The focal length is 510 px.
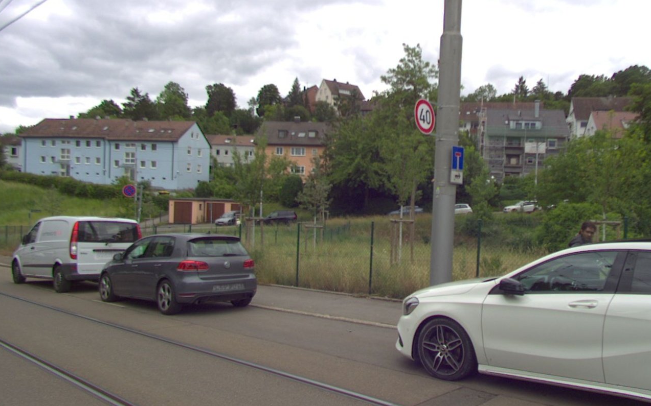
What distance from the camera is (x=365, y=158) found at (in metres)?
54.8

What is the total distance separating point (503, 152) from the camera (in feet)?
255

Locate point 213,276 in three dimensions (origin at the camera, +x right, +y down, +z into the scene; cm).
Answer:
(-199, 130, 939)

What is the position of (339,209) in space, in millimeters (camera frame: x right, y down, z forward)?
(1703, 684, 59255)

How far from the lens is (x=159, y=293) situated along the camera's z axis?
954 centimetres

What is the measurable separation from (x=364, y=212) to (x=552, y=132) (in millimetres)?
35831

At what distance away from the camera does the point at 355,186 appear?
2327 inches

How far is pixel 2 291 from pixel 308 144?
66447mm

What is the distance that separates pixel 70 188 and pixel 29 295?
6845 centimetres

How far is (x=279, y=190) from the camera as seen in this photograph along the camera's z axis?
1711 centimetres

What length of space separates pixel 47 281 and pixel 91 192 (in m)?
65.3

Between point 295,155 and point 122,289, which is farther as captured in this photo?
point 295,155

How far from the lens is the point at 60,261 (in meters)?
13.0

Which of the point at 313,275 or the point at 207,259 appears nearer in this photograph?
the point at 207,259

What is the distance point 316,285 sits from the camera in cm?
1236

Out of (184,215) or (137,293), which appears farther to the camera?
(184,215)

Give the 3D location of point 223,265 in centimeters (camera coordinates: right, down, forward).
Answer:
(-184, 111, 956)

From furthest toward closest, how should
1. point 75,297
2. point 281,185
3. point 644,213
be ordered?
point 644,213 > point 281,185 > point 75,297

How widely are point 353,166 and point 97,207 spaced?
38.7 m

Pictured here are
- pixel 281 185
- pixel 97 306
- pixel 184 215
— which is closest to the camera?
pixel 97 306

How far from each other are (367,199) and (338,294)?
47525mm

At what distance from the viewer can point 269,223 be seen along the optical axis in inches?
2146

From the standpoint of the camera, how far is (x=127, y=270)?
998 centimetres
